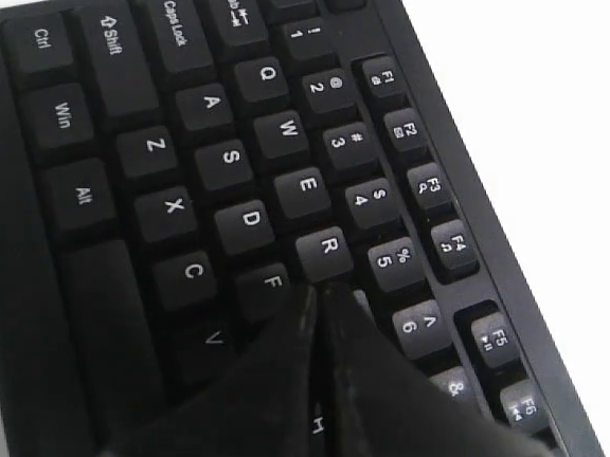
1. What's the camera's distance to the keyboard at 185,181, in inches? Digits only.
5.8
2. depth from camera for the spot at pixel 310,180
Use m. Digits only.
0.151
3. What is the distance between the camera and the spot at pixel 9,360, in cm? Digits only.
13.3
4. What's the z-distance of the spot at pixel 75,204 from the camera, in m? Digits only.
0.139
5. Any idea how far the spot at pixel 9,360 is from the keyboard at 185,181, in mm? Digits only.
62
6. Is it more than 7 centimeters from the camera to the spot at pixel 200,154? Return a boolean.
True
